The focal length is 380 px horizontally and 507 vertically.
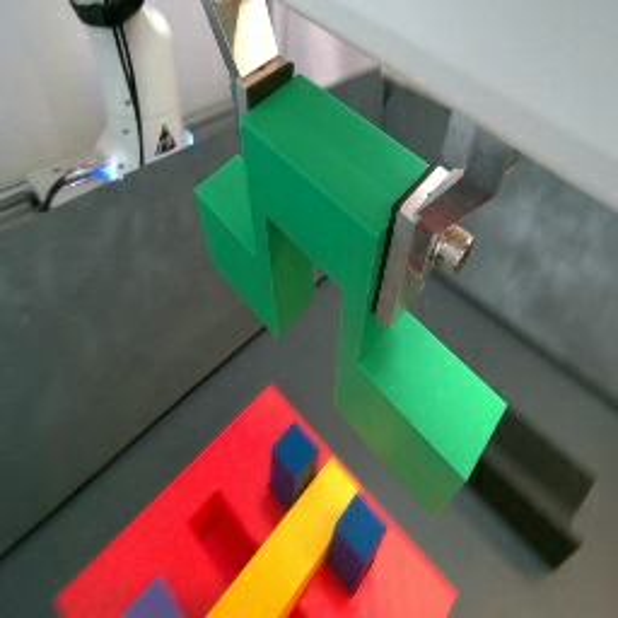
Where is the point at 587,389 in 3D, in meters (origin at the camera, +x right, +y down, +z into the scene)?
(0.399, 0.082, 0.522)

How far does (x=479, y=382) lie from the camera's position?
15.3cm

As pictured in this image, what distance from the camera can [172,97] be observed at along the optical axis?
55.6 cm

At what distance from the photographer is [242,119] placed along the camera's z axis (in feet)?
0.450

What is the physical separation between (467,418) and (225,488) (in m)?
0.260

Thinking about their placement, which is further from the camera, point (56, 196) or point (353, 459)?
point (56, 196)

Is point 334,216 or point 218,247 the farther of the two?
point 218,247

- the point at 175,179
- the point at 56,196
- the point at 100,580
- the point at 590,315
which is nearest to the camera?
the point at 100,580

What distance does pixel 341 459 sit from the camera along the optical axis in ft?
1.428

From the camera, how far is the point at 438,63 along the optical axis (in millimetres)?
67

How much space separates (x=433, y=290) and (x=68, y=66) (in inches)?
29.59

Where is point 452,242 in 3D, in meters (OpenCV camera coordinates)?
(0.041, -0.014, 0.104)

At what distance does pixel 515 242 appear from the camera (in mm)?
583

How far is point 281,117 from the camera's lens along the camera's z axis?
0.450ft

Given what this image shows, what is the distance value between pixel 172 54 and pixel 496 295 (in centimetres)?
55.6

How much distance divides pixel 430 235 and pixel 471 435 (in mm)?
72

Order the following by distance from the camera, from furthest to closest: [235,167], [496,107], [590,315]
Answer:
[590,315] → [235,167] → [496,107]

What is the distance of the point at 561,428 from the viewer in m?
0.482

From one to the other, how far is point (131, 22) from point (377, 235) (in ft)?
1.654

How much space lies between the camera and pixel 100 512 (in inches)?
14.99

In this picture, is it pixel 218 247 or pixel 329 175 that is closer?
pixel 329 175

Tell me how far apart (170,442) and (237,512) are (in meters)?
0.132

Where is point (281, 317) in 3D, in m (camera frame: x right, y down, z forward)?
(-0.011, 0.002, 0.201)
